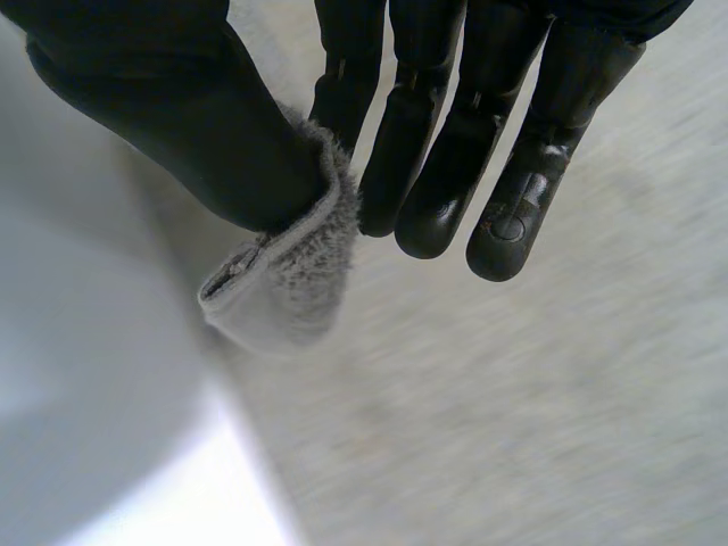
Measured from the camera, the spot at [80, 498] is 12.1in away.
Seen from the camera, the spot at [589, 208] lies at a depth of 21.1in.
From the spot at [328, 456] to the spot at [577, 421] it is 11.9in.
